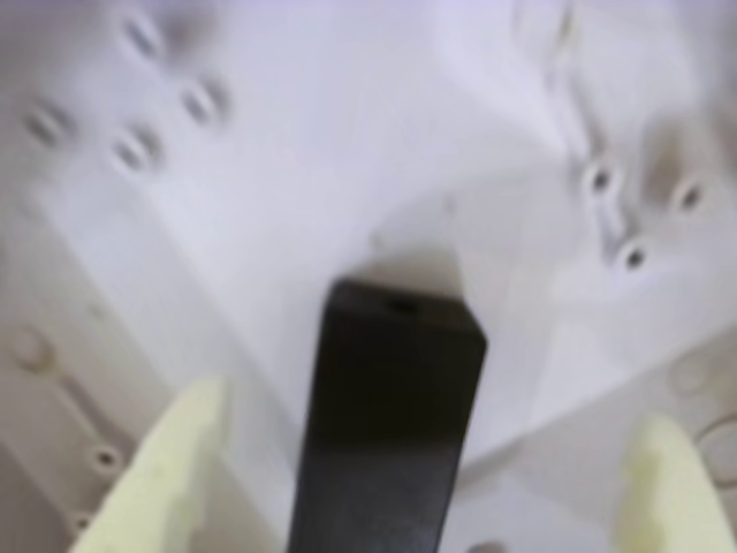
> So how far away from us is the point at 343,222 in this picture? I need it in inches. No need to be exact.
about 5 inches
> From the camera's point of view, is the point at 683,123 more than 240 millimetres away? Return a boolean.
false
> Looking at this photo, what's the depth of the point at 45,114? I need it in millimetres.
about 125 millimetres
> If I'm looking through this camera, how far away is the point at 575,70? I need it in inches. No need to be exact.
about 4 inches
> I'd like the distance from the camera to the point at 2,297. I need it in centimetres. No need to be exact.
about 14 centimetres
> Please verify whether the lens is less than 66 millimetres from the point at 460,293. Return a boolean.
false
